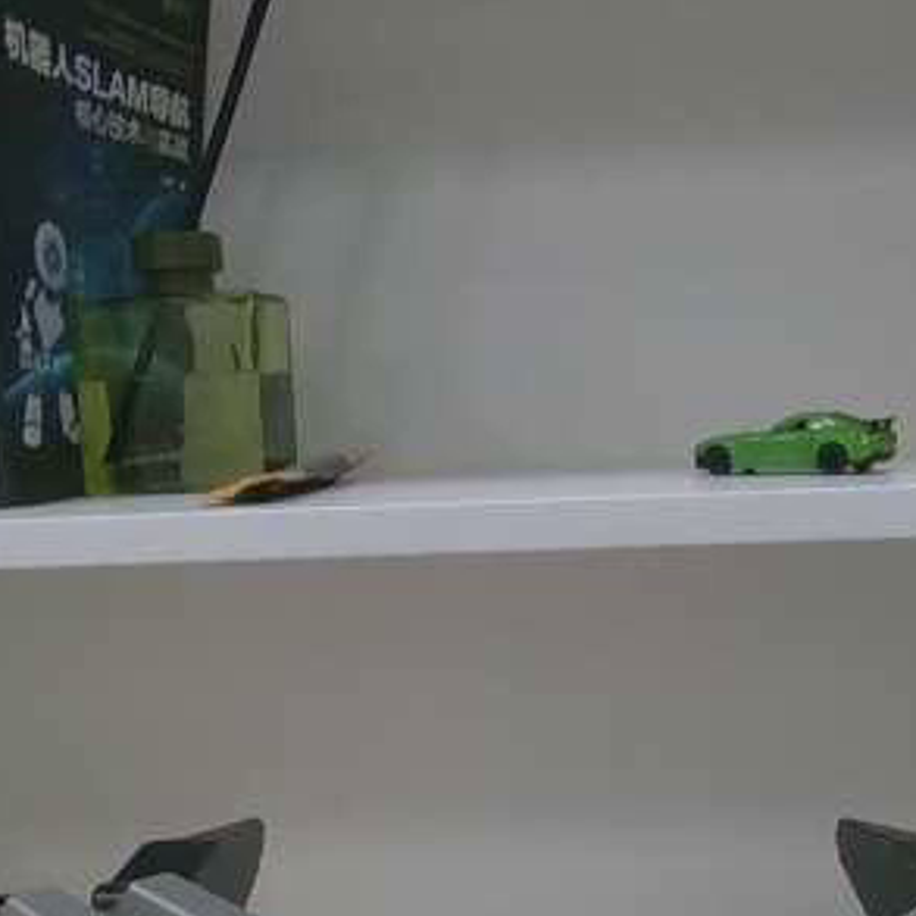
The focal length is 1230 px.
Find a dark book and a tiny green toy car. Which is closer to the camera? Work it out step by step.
Dark book: at (57, 42), depth ≈ 53.1 cm
Tiny green toy car: at (830, 442), depth ≈ 47.8 cm
Comparison: 47.8 < 53.1
Closer to the camera: tiny green toy car
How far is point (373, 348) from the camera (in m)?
0.664
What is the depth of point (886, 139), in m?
0.626
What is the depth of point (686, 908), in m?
0.690
